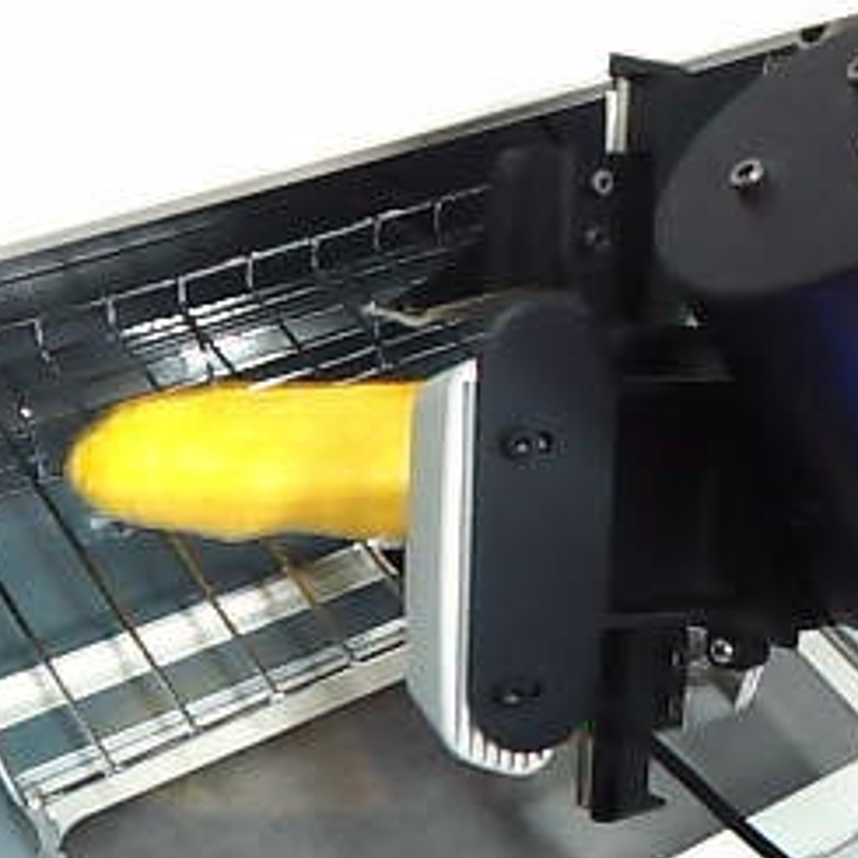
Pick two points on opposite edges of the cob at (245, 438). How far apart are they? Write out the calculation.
Real size ≈ 3.6 cm
Opposite edges: (245, 386), (245, 537)
Size in the image = 537 - 386 = 151 px
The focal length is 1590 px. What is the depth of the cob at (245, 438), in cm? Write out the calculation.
Depth = focal length · real size / size in the image = 1590 · 3.6 / 151 = 37.9 cm
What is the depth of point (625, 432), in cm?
26.0
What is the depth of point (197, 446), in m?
0.37
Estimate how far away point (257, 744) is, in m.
0.48
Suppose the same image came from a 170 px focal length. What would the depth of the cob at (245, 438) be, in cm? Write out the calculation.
Depth = focal length · real size / size in the image = 170 · 3.6 / 151 = 4.1 cm
